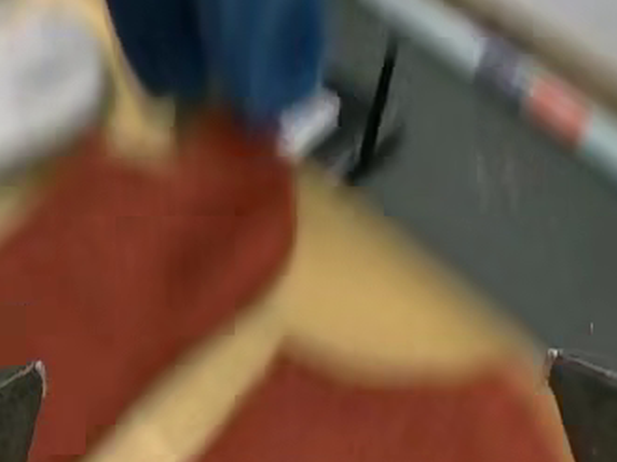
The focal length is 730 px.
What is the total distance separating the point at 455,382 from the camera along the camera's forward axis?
22.3 cm

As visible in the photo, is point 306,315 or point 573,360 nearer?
point 573,360

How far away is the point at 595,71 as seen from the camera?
41.38 inches

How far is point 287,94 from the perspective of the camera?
0.873 feet

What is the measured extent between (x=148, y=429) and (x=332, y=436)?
5.6cm

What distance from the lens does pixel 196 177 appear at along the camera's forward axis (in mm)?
263

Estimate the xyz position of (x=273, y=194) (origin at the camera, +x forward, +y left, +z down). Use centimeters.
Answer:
(25.9, 1.3, -1.2)

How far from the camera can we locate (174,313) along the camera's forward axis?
9.24 inches

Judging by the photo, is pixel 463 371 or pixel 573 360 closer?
pixel 573 360

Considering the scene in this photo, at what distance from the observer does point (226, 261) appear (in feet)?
0.81

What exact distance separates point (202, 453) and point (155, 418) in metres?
0.02

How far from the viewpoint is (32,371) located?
0.09 meters

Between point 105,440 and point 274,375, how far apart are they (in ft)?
0.18

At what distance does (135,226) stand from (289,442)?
96 mm

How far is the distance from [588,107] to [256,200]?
92.2 centimetres

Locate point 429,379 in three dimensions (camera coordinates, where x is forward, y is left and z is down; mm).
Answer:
(223, -37, 45)

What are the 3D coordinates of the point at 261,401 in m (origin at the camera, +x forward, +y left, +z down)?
(0.217, 0.014, 0.052)

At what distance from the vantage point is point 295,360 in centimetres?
22.7

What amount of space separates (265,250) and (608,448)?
0.17 meters

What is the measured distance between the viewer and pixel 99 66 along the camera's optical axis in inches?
11.30
